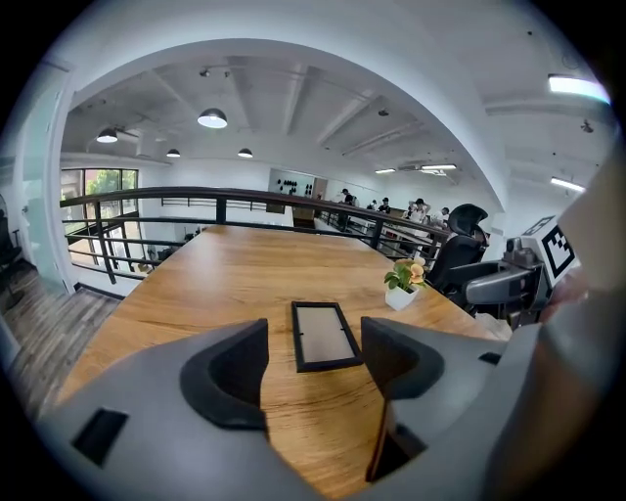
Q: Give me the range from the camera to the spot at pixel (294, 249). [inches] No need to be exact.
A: 26 inches
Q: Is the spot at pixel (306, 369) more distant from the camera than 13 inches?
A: no
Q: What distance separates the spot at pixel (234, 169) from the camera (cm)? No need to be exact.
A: 476 centimetres
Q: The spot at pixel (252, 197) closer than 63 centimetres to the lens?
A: no
